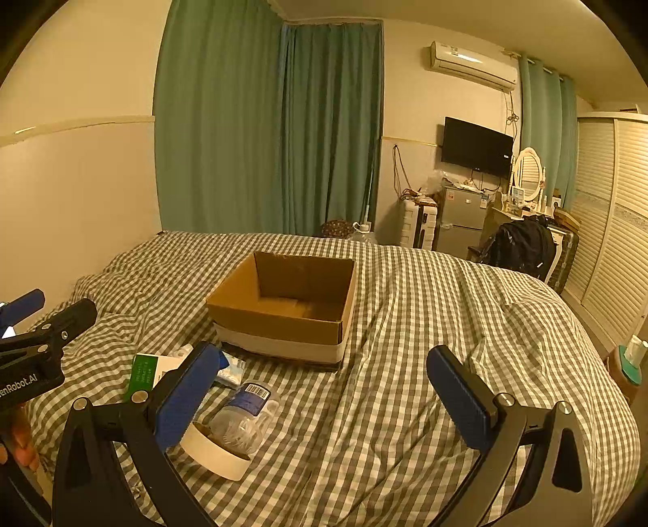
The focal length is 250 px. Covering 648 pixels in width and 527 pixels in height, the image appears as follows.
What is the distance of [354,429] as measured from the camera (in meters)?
0.272

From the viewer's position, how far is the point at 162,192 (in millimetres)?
885

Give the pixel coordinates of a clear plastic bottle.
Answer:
(245,418)

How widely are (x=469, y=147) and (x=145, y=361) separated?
2.485 meters

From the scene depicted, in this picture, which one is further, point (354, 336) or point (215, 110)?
point (215, 110)

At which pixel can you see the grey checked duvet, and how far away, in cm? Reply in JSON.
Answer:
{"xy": [425, 324], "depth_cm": 44.2}

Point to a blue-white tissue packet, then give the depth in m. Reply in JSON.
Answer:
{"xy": [233, 371], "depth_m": 0.337}

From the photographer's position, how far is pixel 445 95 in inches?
65.03

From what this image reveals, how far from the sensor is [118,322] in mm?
391

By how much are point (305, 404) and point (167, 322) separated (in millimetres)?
330

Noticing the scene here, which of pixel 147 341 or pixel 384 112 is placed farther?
pixel 384 112

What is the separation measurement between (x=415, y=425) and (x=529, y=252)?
4.136 feet

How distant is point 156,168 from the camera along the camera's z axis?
2.648ft

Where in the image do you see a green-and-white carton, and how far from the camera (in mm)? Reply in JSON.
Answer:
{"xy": [144, 373], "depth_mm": 231}

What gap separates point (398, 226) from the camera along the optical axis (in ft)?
6.953

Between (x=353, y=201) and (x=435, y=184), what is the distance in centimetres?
82.1

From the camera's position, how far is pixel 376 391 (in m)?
0.320

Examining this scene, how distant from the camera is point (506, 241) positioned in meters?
1.117

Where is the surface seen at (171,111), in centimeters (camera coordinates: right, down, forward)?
(-68.2, -71.9, 79.3)

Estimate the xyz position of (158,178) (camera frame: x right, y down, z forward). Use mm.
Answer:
(-700, -394, 831)

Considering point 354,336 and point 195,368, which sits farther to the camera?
point 354,336
